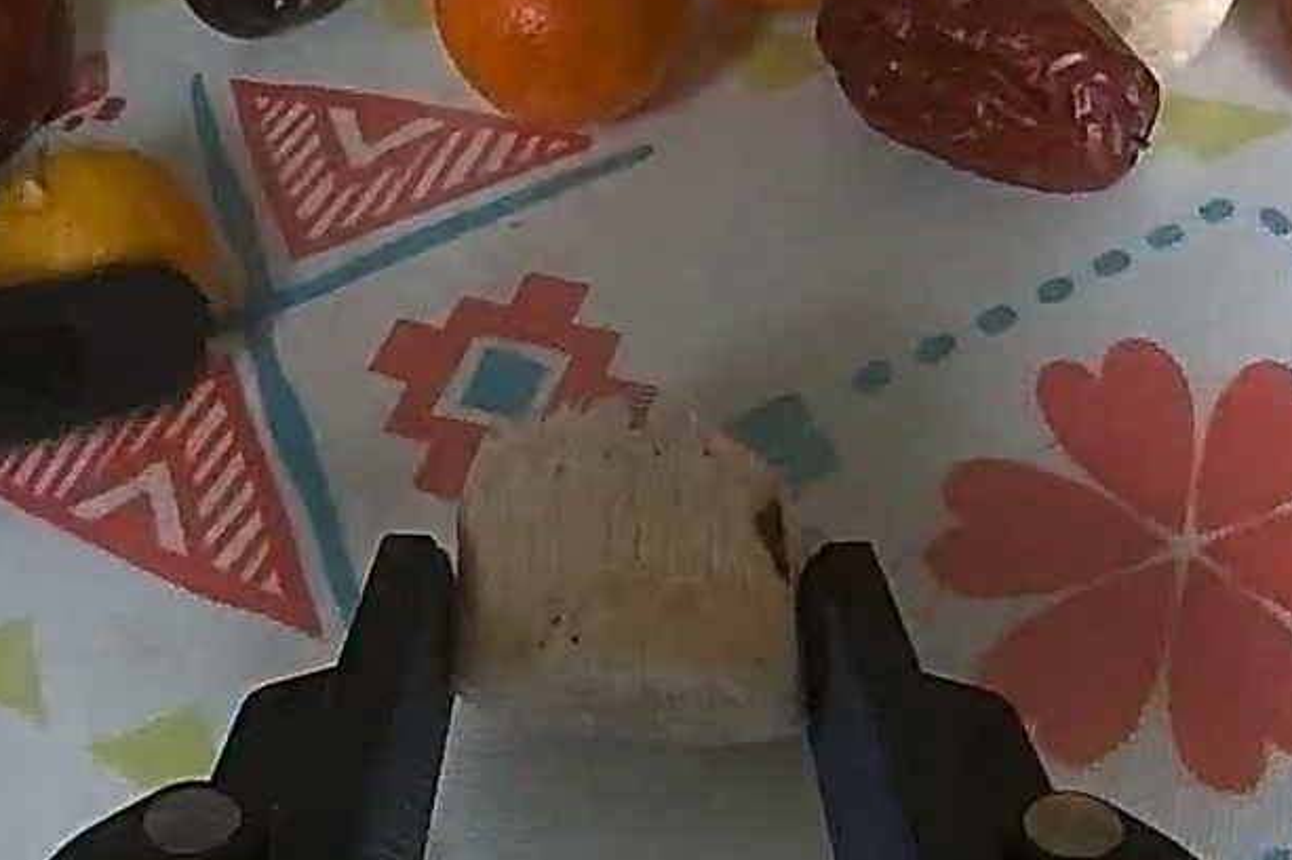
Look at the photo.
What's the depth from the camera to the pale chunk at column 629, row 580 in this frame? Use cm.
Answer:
10.7
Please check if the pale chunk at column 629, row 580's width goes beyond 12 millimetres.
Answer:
yes
